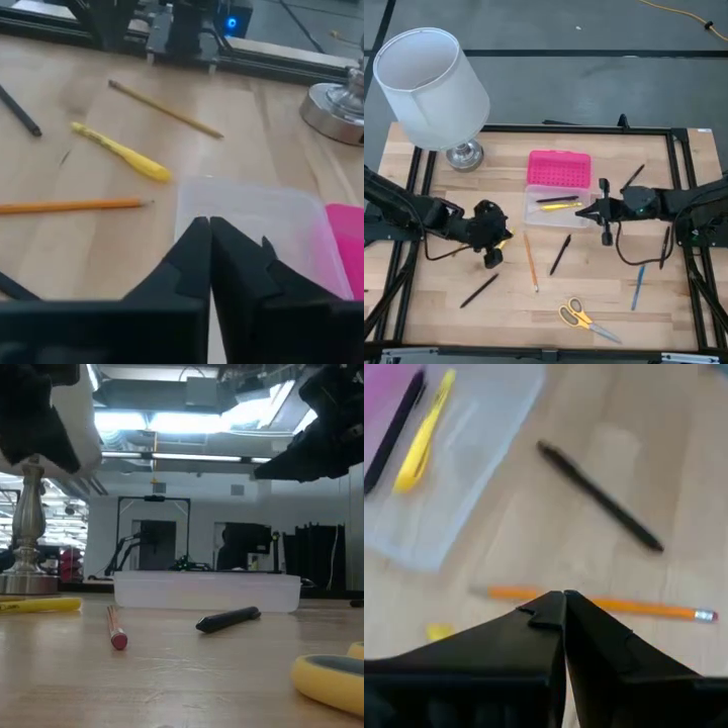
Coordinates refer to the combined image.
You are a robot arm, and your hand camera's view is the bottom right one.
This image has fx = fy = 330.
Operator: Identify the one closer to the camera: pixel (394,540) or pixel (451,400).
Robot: pixel (394,540)
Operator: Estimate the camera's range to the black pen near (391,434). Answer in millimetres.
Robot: 270
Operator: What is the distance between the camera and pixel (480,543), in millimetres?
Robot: 256
